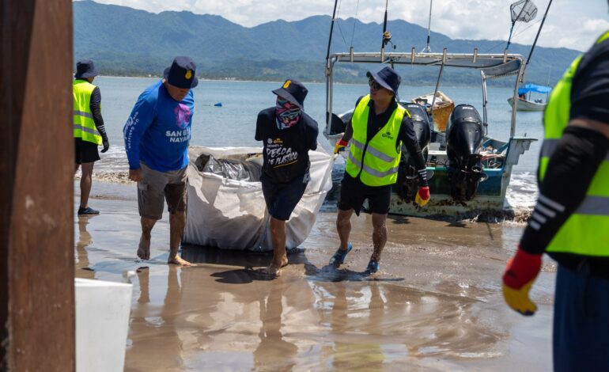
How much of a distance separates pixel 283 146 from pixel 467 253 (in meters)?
2.94

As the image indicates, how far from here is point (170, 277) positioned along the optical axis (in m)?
5.98

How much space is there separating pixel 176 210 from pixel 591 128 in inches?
190

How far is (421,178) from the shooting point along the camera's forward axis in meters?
6.86

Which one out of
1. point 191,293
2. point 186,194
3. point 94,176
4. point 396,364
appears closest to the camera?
point 396,364

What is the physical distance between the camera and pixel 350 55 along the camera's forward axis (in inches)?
441

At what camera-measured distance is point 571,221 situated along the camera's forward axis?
2.28 metres

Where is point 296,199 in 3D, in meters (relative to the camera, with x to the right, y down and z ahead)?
(-0.07, 0.11, 6.46)

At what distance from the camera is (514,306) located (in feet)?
7.47

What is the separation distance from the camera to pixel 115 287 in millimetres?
2736

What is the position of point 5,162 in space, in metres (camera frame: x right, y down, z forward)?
(-0.84, -0.07, 2.10)

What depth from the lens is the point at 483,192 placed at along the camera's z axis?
10875 millimetres

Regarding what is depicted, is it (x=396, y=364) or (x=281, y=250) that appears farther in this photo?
(x=281, y=250)

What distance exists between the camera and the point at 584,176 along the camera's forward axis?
7.02ft

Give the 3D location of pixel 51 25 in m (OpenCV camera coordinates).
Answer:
(-0.74, -0.47, 2.18)

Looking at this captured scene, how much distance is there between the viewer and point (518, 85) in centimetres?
1122

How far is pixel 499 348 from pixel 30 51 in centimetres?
357

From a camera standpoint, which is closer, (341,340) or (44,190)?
(44,190)

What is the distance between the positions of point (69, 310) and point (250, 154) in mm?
5537

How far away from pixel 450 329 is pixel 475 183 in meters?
5.67

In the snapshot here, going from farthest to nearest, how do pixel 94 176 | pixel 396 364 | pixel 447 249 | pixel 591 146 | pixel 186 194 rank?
1. pixel 94 176
2. pixel 447 249
3. pixel 186 194
4. pixel 396 364
5. pixel 591 146

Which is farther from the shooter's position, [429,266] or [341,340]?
[429,266]

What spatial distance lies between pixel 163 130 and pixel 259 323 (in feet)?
6.38
